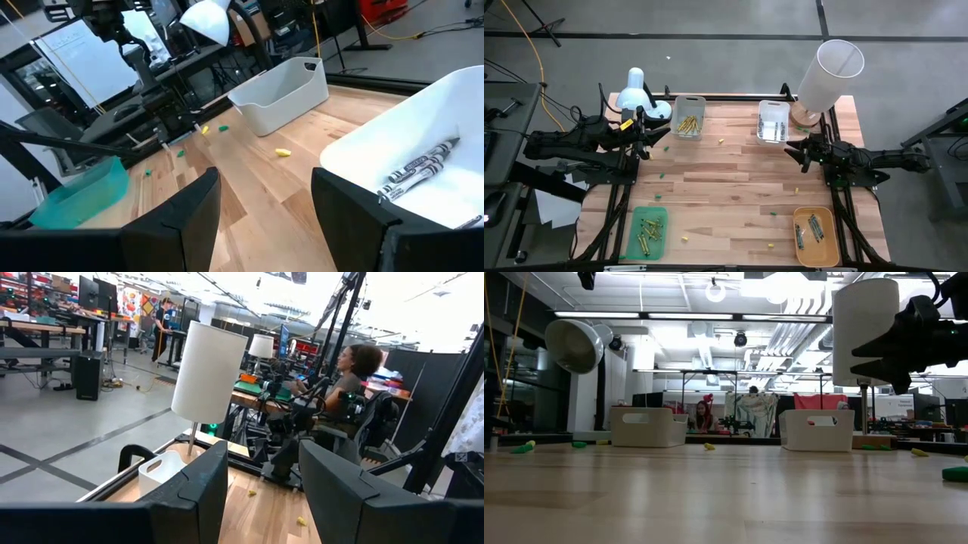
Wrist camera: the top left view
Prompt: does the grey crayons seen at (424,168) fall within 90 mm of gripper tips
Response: No.

